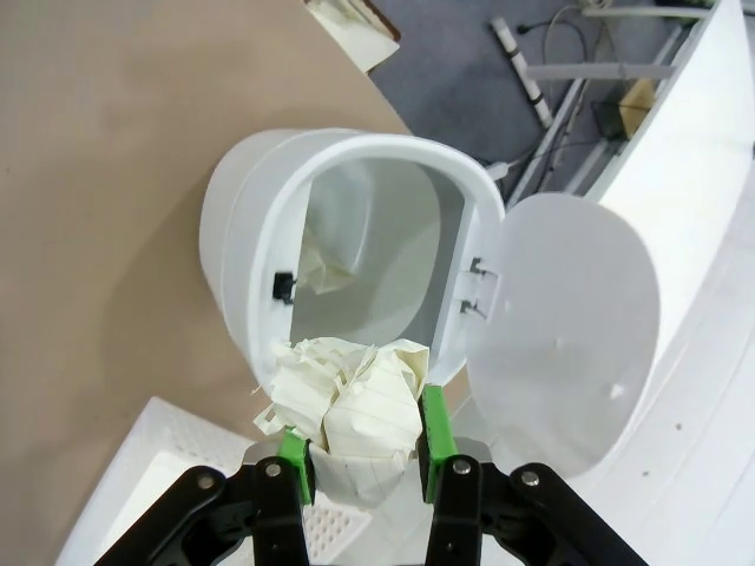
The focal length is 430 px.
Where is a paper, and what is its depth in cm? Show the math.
Location: (347, 395)
Endpoints: (273, 391), (417, 435)
Apparent size = √((417 − 273)² + (435 − 391)²) = 151 px
Actual size ≈ 4.3 cm
Depth = focal length × actual size / apparent size = 430 × 4.3 / 151 = 12.2 cm
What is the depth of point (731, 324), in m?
1.064
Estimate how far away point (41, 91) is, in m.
0.176
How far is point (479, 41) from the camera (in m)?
1.337
